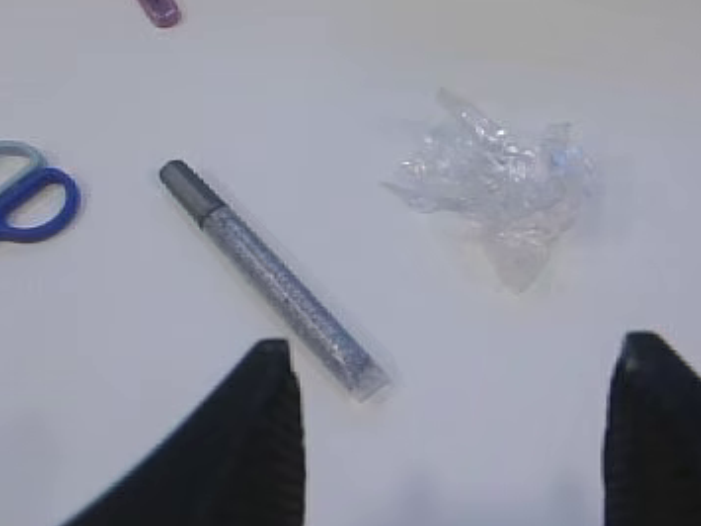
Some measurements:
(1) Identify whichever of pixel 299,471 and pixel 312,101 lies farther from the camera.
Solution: Pixel 312,101, it's more distant.
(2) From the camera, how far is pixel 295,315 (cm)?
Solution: Looks like 36.8 cm.
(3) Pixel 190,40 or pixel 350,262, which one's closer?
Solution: I'd say pixel 350,262.
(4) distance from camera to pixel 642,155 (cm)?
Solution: It's 41.0 cm away.
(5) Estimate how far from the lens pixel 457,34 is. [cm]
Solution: Depth: 45.3 cm.
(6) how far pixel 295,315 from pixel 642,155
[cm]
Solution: They're about 16.6 cm apart.
